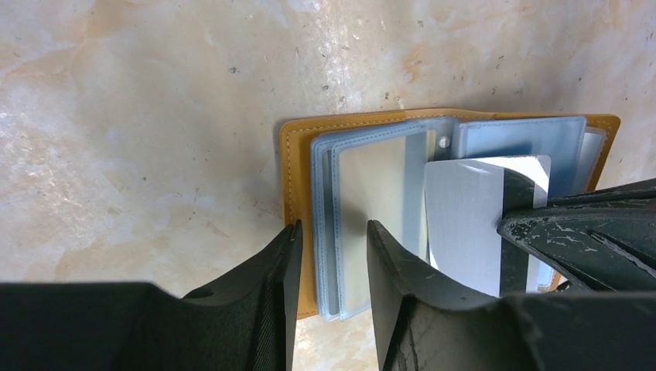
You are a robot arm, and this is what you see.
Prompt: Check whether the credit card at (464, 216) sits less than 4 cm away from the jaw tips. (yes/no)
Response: no

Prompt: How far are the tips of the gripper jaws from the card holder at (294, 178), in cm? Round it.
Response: around 3 cm

